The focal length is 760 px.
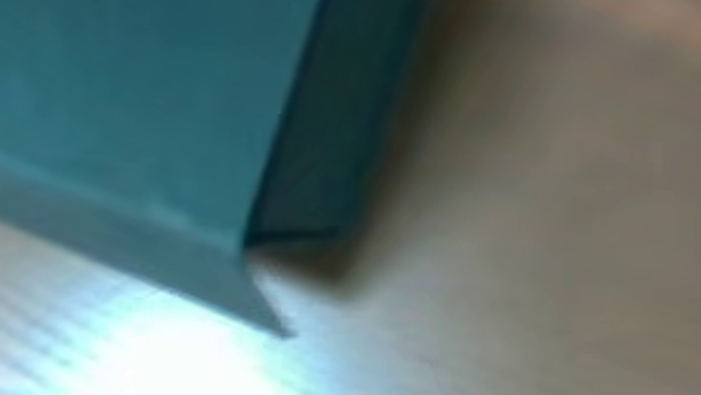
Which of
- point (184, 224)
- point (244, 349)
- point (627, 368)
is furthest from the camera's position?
point (244, 349)

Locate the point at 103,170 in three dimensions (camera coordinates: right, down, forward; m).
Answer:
(-0.057, -0.006, 0.170)

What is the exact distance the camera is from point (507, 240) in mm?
235

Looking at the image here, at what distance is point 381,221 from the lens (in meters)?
0.245

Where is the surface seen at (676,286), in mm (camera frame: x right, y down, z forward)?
(93, 26, 224)

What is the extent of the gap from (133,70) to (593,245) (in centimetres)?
14.1

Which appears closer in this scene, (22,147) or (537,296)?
(22,147)

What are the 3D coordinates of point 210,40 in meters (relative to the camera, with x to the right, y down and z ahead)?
(-0.031, -0.034, 0.168)

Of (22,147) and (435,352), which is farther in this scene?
(435,352)

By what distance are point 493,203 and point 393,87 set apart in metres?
0.047

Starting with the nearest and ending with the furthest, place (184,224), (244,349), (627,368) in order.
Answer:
(184,224) → (627,368) → (244,349)

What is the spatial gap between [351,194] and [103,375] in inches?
4.64

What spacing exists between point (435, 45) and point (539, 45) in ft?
0.101

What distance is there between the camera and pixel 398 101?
24.5cm

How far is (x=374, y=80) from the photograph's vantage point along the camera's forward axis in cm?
21.9

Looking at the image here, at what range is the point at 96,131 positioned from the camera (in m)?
0.172

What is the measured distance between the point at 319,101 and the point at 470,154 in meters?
0.077

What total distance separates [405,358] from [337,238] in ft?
0.146

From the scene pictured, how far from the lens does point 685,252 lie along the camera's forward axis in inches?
8.81

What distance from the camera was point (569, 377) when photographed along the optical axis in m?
0.229

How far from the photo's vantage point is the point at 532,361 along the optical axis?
0.232m

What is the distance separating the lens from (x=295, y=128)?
0.549 ft

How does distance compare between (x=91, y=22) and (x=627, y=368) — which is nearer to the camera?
(x=91, y=22)
